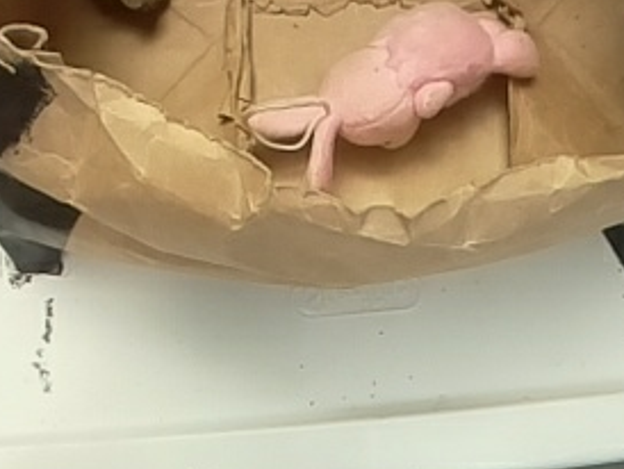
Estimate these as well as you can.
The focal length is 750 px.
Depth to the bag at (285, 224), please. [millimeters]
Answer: Roughly 164 mm.
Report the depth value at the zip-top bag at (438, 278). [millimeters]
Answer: The camera can't see the zip-top bag from here.
